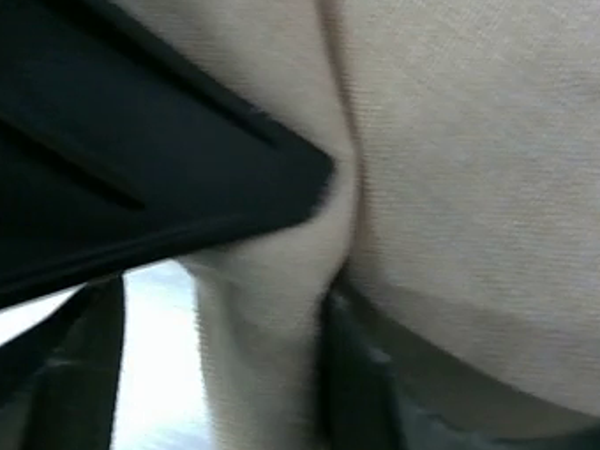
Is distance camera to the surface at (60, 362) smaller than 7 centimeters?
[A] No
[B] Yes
[A]

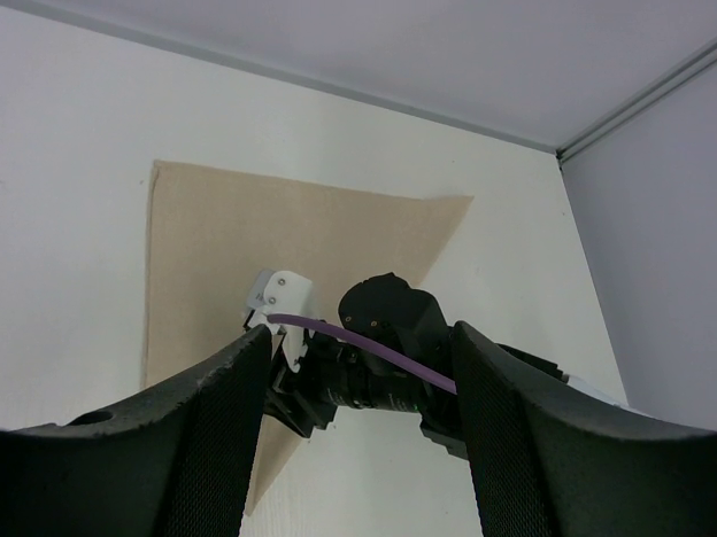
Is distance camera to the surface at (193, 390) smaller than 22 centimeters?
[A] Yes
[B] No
[A]

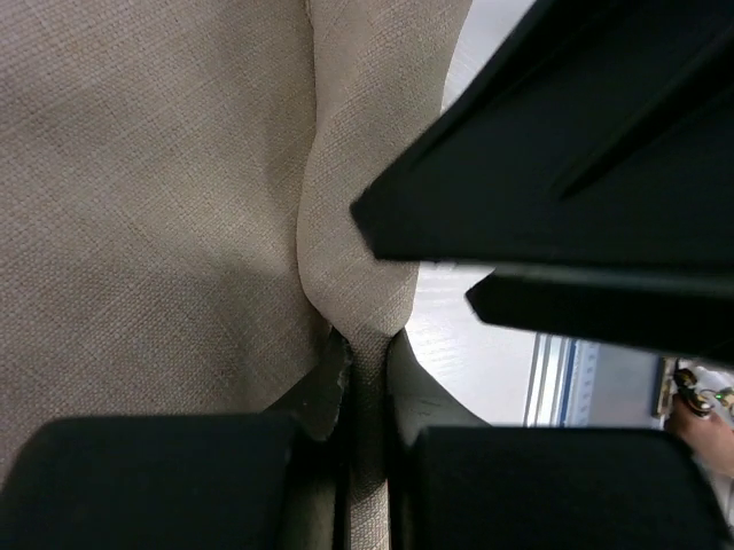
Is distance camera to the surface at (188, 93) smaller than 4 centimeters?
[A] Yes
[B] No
[B]

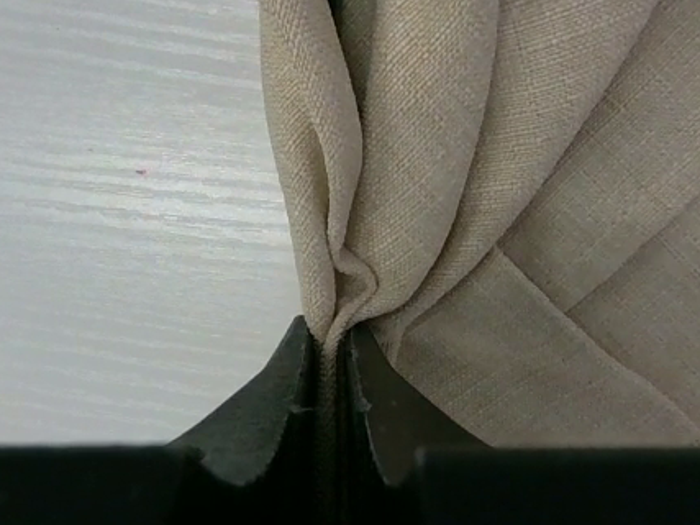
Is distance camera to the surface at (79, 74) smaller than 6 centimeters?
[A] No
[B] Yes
[A]

